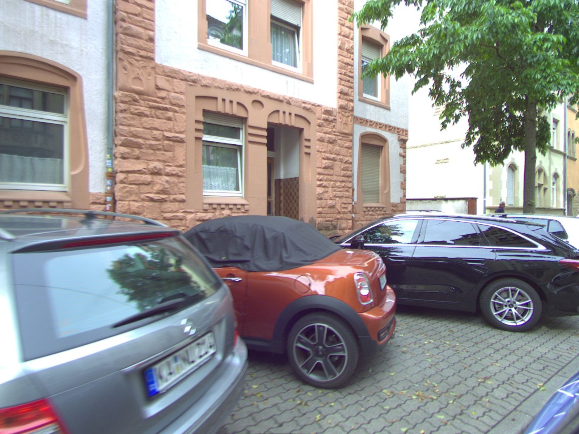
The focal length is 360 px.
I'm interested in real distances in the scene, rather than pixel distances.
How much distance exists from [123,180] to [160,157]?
87 centimetres

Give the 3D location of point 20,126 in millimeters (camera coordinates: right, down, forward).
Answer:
(-7718, -2520, 10098)

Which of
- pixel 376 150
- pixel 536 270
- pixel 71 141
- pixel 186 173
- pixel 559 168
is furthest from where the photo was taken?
pixel 559 168

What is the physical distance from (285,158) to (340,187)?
1837 mm

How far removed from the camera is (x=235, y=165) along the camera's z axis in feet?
30.3

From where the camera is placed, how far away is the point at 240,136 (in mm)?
8936

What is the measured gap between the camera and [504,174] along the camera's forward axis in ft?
61.2

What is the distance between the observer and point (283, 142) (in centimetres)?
1082

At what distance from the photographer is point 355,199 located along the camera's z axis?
1157cm

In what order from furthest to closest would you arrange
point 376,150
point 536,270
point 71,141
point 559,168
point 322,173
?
point 559,168 → point 376,150 → point 322,173 → point 71,141 → point 536,270

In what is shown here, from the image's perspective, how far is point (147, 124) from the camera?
284 inches

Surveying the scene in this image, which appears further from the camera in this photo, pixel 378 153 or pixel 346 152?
pixel 378 153

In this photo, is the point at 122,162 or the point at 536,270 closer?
the point at 536,270

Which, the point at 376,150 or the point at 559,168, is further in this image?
the point at 559,168

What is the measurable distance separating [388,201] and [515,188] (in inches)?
460

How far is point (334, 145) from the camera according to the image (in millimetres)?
10610

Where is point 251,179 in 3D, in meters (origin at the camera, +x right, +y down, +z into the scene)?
(-0.94, -0.90, 8.85)

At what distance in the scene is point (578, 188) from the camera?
27.1 meters

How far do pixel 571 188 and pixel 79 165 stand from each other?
30.0 meters

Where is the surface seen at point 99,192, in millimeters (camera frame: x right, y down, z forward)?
(-3697, -465, 6881)

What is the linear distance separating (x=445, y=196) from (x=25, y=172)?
54.2 feet

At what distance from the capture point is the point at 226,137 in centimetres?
868

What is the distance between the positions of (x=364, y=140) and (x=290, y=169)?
3.00 meters
